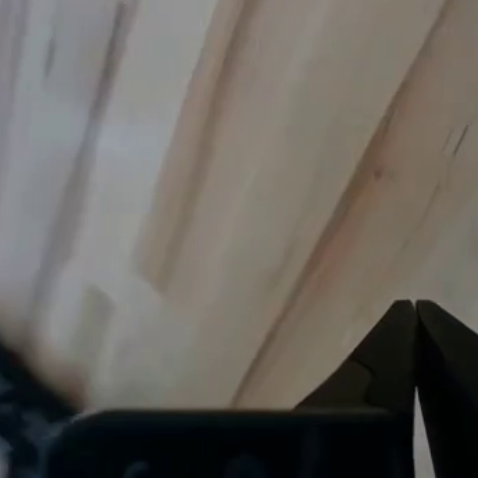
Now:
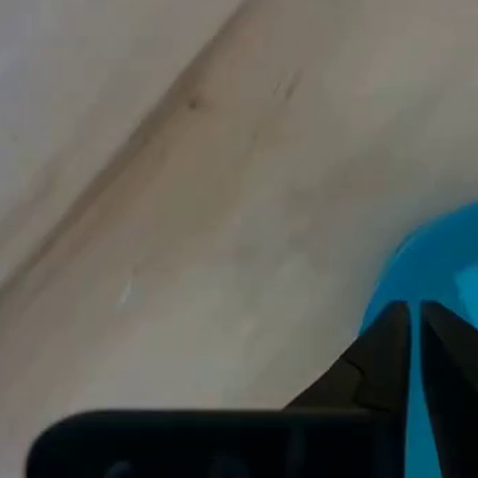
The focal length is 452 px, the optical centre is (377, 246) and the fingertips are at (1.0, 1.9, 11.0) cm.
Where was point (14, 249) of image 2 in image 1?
[272, 307]
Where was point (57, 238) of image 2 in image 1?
[297, 296]
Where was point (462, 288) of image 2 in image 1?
out of view
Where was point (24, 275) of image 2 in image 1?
[280, 326]
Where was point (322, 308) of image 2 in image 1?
out of view
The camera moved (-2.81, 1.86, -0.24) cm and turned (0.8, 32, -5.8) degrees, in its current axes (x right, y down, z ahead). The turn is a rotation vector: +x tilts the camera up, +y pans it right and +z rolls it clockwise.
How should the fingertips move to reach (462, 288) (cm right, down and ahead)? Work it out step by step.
Match in image 1: out of view, so can't triangulate
Estimated depth ≈ 17.9 cm
Right of the camera = (x - centre x) · depth / focal length = (462 - 377) · 17.9 / 452 = 3.4 cm
Down from the camera = (y - centre y) · depth / focal length = (288 - 246) · 17.9 / 452 = 1.7 cm
From the fingertips = (right, down, depth) - fingertips = (3.4, 1.7, 17.9) - (1.0, 1.9, 11.0) = (2.4, -0.2, 6.9) cm
If I closed now, would that point be between the fingertips? no
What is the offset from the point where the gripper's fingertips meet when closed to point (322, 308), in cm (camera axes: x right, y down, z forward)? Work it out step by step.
Match in image 1: out of view, so can't triangulate
Estimated depth ≈ 18.1 cm
Right of the camera = (x - centre x) · depth / focal length = (322 - 377) · 18.1 / 452 = -2.2 cm
Down from the camera = (y - centre y) · depth / focal length = (308 - 246) · 18.1 / 452 = 2.5 cm
From the fingertips = (right, down, depth) - fingertips = (-2.2, 2.5, 18.1) - (1.0, 1.9, 11.0) = (-3.2, 0.6, 7.1) cm
If I closed now, would that point be between the fingertips? no
